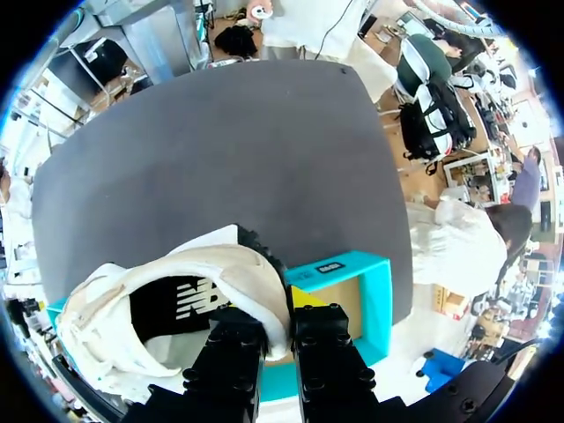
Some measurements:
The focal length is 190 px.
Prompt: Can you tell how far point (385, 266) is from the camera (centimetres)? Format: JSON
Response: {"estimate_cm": 33.7}

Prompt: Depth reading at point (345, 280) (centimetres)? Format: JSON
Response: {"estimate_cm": 45.5}

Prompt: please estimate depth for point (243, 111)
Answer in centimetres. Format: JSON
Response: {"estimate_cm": 43.7}

